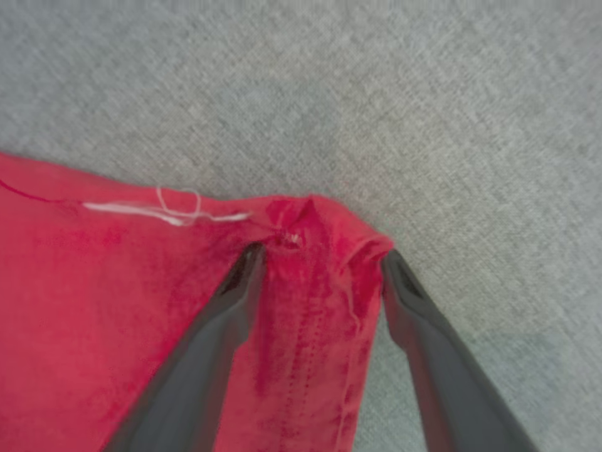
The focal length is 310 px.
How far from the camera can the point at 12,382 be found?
0.329 feet

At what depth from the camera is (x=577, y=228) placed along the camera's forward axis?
0.092 metres

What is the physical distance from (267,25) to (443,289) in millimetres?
92

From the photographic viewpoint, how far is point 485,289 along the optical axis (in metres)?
0.095

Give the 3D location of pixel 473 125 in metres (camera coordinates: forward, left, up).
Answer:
(0.086, -0.049, 0.029)

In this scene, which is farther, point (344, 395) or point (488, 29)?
point (344, 395)

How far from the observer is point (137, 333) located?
9.9 cm

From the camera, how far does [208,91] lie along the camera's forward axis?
8.4 cm

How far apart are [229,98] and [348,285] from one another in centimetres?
6.4

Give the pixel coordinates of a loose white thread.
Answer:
[169,214]

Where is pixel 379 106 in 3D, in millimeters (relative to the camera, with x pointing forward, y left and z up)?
(85, -22, 33)

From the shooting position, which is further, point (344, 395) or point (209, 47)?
point (344, 395)

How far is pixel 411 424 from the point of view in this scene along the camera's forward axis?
0.106 meters

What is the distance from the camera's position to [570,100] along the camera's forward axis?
8.5cm

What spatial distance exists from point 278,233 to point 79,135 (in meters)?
0.063

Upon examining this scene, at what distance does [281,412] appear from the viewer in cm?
10.4
